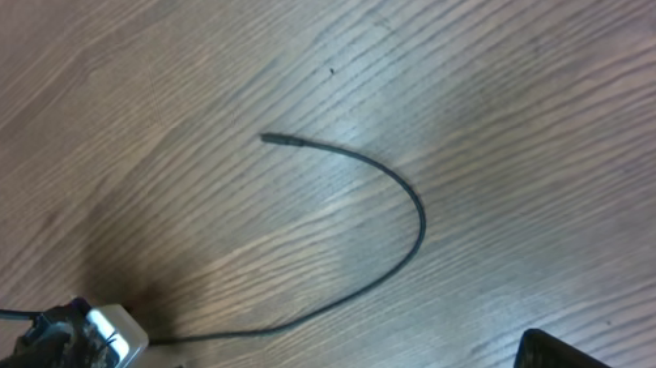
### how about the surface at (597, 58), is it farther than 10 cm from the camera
Yes

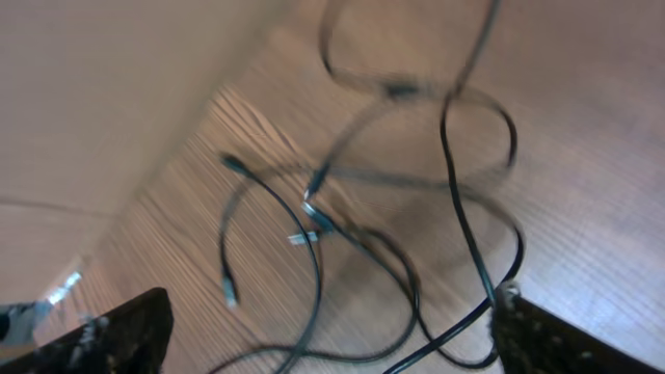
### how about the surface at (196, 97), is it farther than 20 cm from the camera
Yes

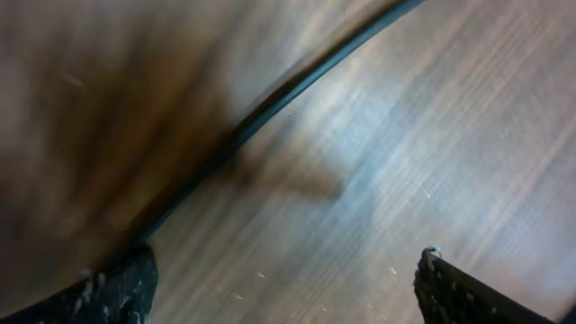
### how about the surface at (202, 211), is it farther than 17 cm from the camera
No

